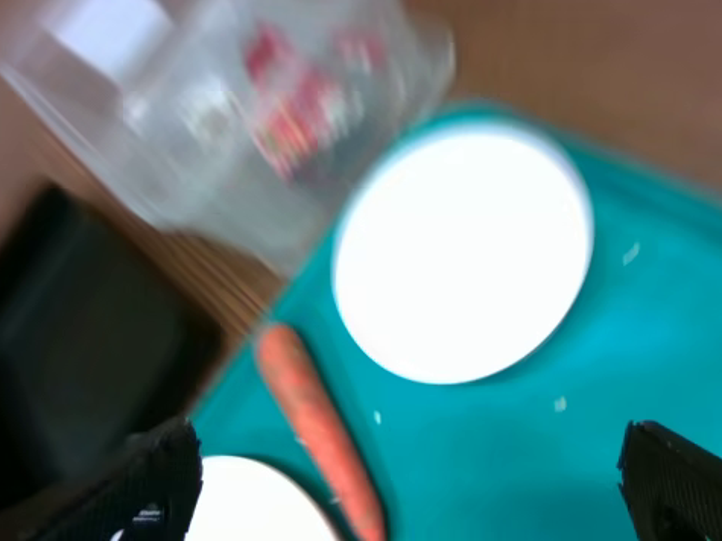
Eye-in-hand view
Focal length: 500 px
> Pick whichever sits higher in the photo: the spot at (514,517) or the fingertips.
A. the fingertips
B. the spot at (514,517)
A
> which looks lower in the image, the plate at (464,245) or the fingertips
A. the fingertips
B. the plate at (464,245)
A
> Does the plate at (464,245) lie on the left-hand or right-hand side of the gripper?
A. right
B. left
A
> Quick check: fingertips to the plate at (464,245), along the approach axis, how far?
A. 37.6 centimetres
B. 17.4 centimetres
B
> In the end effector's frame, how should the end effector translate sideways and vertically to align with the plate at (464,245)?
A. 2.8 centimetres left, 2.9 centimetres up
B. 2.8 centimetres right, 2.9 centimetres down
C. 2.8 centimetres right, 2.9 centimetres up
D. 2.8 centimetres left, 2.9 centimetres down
B
